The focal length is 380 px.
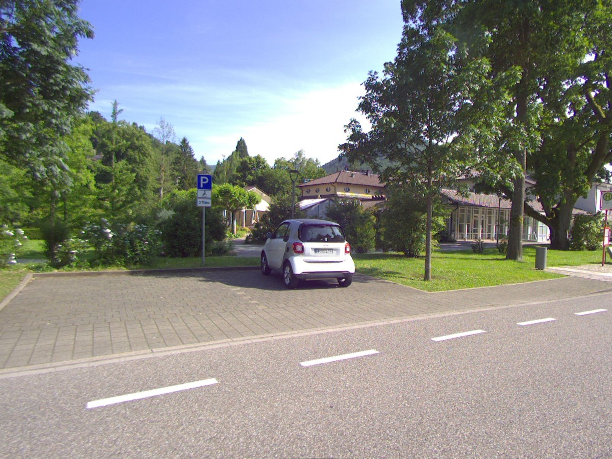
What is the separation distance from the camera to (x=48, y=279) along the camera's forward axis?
843 centimetres

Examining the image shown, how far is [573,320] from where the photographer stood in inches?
254

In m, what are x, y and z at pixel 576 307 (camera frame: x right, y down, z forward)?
(5.53, 1.54, 7.49)

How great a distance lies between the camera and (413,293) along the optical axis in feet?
27.6

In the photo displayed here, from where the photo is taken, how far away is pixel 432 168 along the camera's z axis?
12360 mm

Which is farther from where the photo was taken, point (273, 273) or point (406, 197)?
point (406, 197)

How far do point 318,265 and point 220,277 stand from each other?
8.41ft

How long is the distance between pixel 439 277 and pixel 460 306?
330 cm

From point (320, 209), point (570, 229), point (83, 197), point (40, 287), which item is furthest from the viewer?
point (320, 209)

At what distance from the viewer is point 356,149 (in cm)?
1073

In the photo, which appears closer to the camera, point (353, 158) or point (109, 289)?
point (109, 289)

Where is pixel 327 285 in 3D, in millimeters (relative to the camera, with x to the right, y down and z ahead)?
(511, 1277, 8855)

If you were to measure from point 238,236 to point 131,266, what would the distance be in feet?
77.0

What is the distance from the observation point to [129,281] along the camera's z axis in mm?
8499

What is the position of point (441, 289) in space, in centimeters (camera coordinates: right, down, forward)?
(332, 141, 908)

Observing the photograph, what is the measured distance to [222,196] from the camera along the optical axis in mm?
36126

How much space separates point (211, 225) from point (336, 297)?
23.4 feet

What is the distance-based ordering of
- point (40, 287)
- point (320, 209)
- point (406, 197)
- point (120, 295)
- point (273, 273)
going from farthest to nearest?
point (320, 209)
point (406, 197)
point (273, 273)
point (40, 287)
point (120, 295)

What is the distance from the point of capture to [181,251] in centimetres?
1309

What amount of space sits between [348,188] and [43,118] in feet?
202

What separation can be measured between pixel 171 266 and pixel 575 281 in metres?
11.4

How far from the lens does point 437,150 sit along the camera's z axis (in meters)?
10.1

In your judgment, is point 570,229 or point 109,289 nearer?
point 109,289
